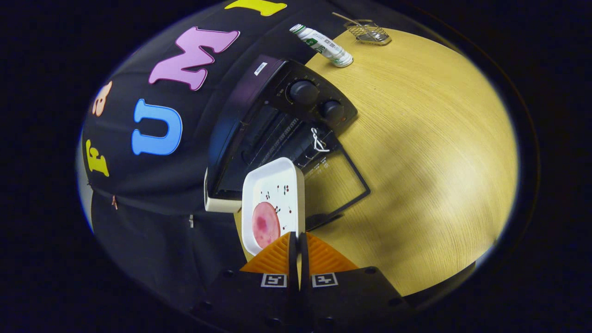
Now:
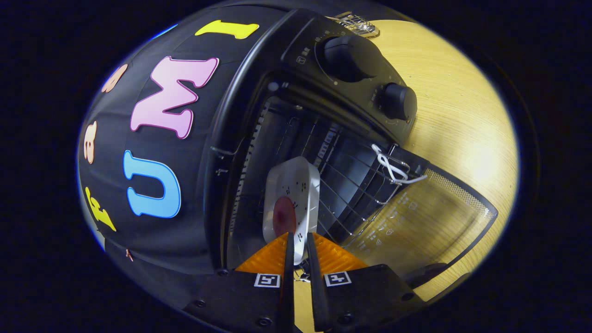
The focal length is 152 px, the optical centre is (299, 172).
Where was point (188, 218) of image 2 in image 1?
[183, 155]
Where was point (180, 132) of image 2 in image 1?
[193, 85]
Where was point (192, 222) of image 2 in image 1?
[185, 158]
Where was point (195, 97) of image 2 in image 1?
[212, 60]
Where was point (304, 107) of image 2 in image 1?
[277, 110]
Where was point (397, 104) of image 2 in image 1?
[326, 112]
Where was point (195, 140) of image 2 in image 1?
[204, 92]
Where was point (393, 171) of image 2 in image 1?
[319, 143]
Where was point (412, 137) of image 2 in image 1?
[350, 128]
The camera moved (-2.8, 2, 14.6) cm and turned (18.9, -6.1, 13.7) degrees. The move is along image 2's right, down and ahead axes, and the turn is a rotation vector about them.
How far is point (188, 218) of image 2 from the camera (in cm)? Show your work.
Same point in image 1: (183, 155)
Lens distortion: too large to triangulate
Estimated depth ≈ 52.1 cm
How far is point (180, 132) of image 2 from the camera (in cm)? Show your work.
Same point in image 1: (193, 85)
Lens distortion: too large to triangulate
Estimated depth ≈ 40.6 cm
